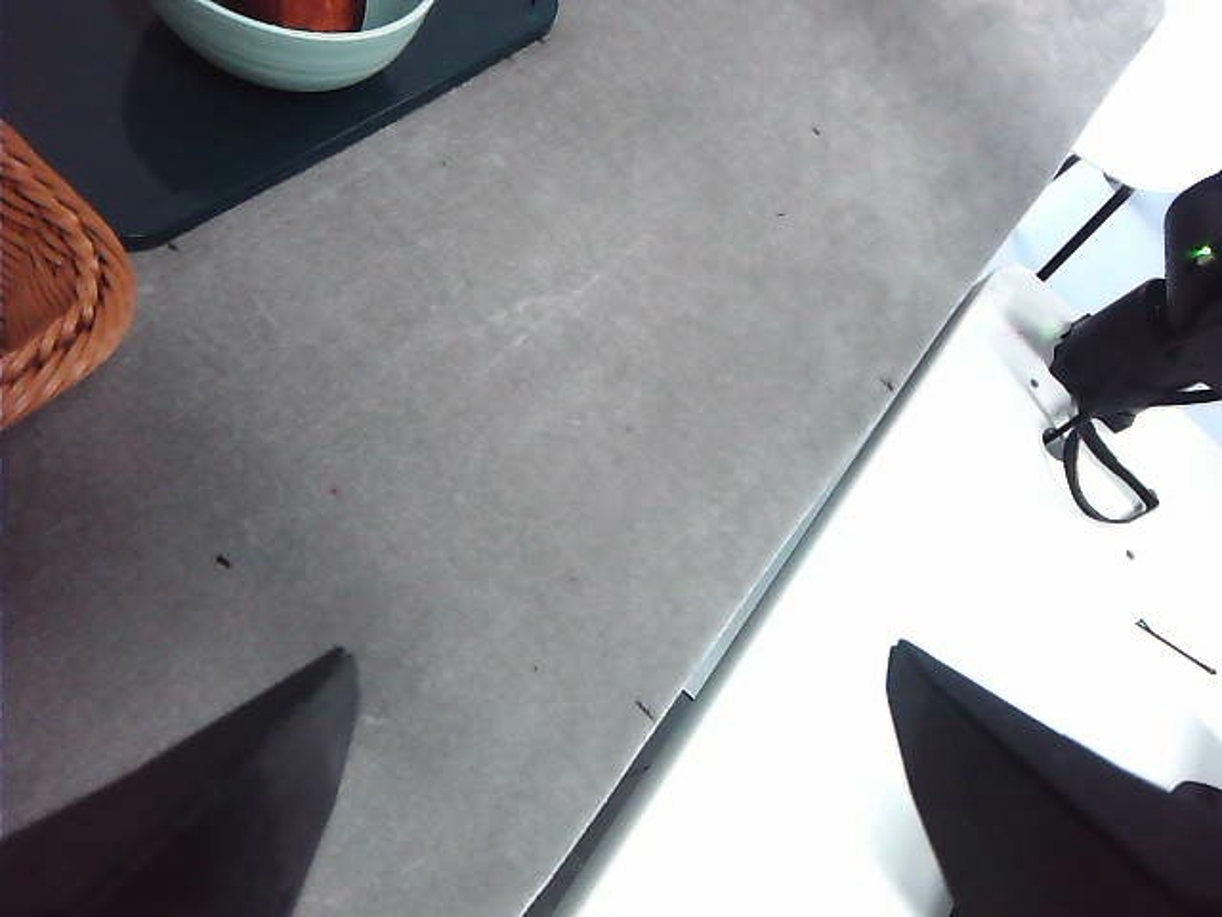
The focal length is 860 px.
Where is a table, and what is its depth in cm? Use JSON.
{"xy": [575, 383], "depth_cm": 37.1}
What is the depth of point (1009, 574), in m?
0.431
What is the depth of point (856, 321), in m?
0.456
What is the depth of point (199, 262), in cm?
32.4
